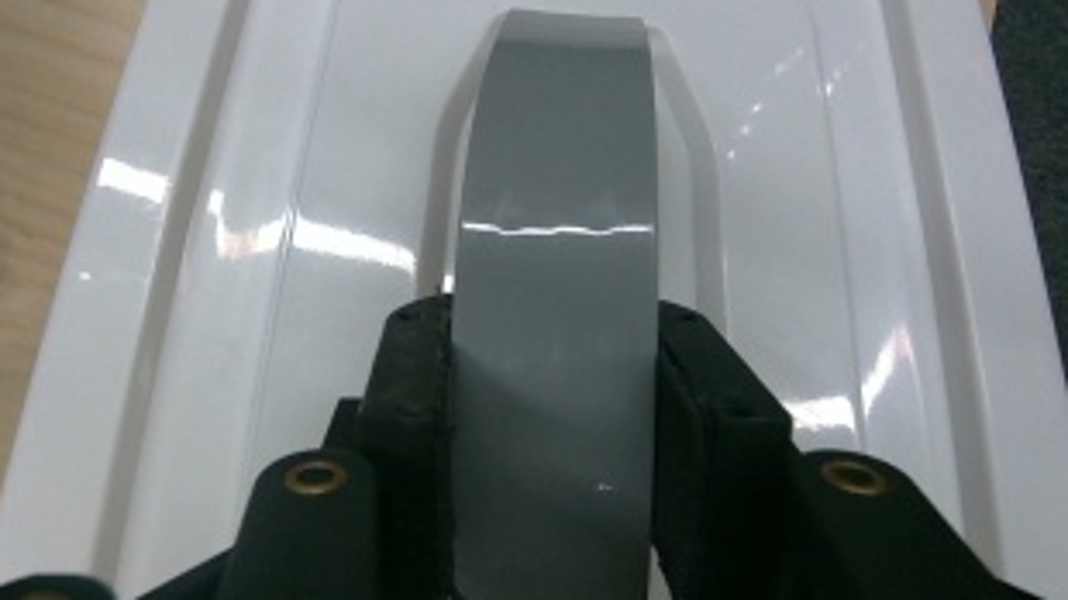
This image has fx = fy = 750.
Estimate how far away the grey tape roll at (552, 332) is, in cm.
8.9
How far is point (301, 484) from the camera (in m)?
0.069
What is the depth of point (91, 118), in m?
0.214
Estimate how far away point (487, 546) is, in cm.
8.9
